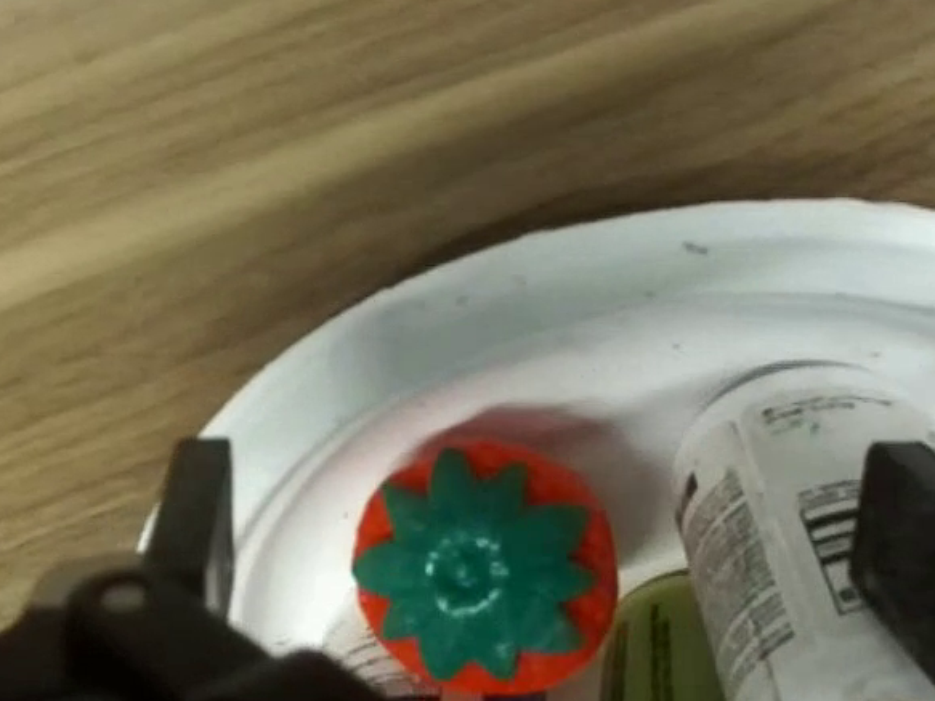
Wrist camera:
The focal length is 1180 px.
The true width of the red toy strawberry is five centimetres.
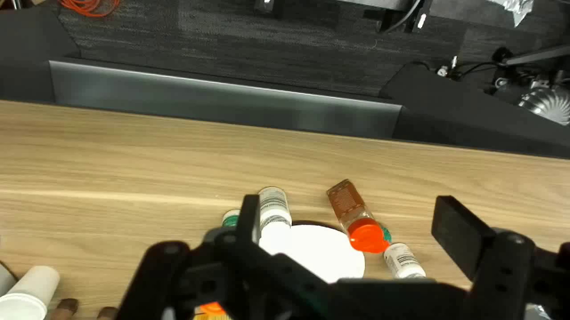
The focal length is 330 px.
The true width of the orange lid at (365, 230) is four centimetres.
